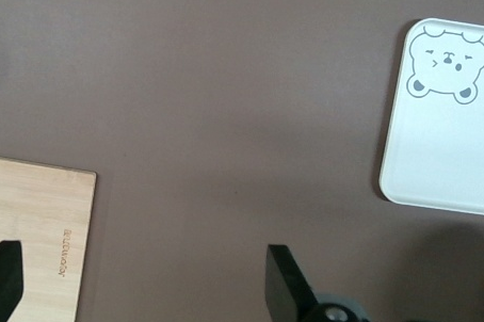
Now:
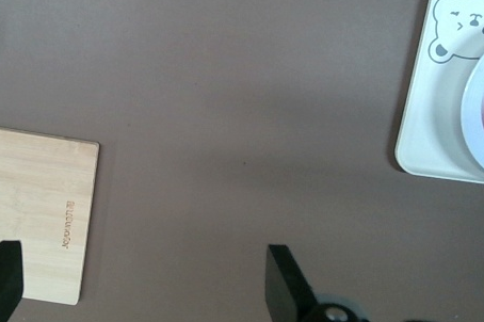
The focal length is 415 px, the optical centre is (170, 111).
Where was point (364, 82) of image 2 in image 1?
[347, 115]
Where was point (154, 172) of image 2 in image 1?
[148, 201]
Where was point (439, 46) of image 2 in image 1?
[417, 81]
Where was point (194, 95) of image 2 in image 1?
[187, 127]
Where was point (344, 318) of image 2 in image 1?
on the gripper
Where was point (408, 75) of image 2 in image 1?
[389, 108]
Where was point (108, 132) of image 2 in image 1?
[105, 162]
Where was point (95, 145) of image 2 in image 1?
[92, 175]
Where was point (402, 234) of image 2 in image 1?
[389, 261]
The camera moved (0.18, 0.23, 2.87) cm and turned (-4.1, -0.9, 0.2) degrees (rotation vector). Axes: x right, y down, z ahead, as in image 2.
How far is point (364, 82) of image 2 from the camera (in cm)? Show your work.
In image 1: (347, 115)
Lens distortion: small
With the camera's turn undone = (347, 115) rotated by (4.1, 0.9, -0.2) degrees = (355, 85)
Disparity in x = 355 - 364 = -9 px, too small to triangulate
Depth by eye ≈ 55.5 cm
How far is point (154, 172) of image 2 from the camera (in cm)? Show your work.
In image 1: (148, 201)
Lens distortion: small
With the camera's turn undone = (148, 201) rotated by (4.1, 0.9, -0.2) degrees = (155, 170)
Disparity in y = 170 - 172 = -2 px, too small to triangulate
Depth by eye ≈ 57.2 cm
